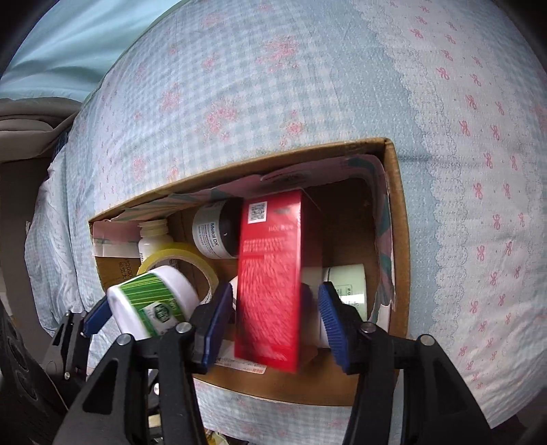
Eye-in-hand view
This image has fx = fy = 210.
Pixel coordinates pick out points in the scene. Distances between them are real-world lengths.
[request] Distance between the point at x=316, y=155 and the point at x=379, y=323 please
Round it.
[reply] around 0.10 meters
[request] Distance between the point at x=284, y=347 and the point at x=207, y=310 please
Round it.
[reply] around 0.05 meters
[request] Distance between the point at x=270, y=138 and the point at x=304, y=145 please
Round it.
[reply] around 0.03 meters
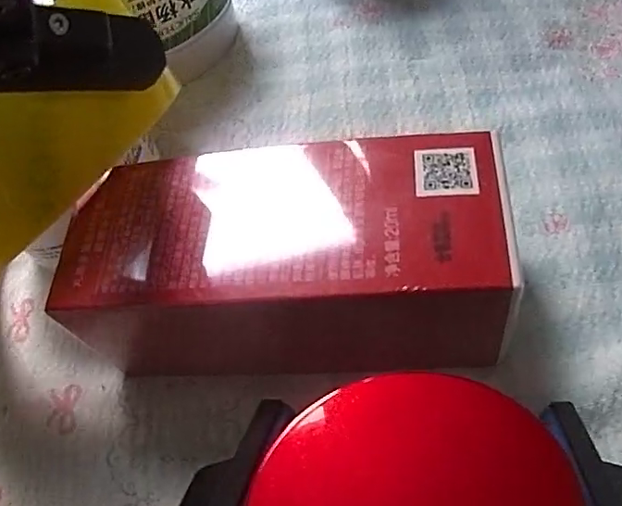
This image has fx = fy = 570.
[request] Distance between the point at x=189, y=349 and the point at x=535, y=281 please
Round it.
[reply] around 0.09 meters
[request] Distance between the point at x=217, y=271 and the point at x=13, y=320 please
Round it.
[reply] around 0.09 meters
[request] Distance between the point at x=67, y=52 and the point at x=66, y=385 please
Round it.
[reply] around 0.09 meters
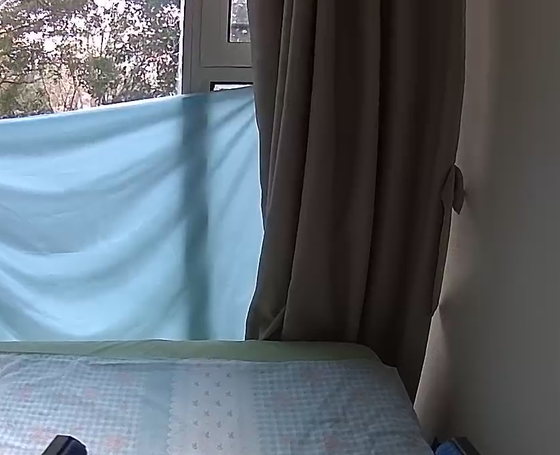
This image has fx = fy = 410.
[request] Distance between the point at x=500, y=186 and the point at x=158, y=25 please
Round it.
[reply] around 0.96 meters
[request] Distance between the point at x=367, y=67 and the point at x=26, y=423 please
Round it.
[reply] around 1.07 meters
[request] Distance between the point at x=178, y=277 and the point at x=149, y=322 please
Round it.
[reply] around 0.18 meters
